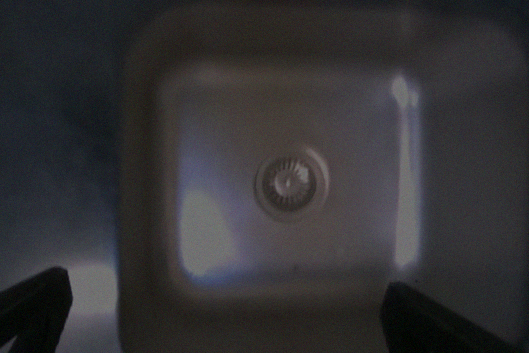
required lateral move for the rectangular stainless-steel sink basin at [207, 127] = left
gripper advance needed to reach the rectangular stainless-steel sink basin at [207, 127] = 21.9 centimetres
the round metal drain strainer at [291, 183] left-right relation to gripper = right
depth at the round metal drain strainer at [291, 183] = 31.2 centimetres
